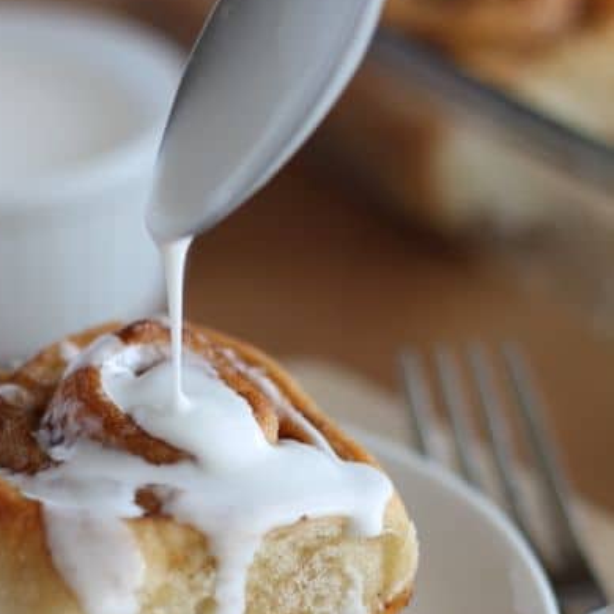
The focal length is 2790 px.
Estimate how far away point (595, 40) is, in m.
0.600
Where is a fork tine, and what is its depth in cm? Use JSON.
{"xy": [542, 446], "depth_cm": 48.8}
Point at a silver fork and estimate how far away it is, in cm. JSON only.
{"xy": [551, 480], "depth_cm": 47.9}
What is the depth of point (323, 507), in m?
0.395
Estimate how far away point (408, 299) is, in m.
0.608
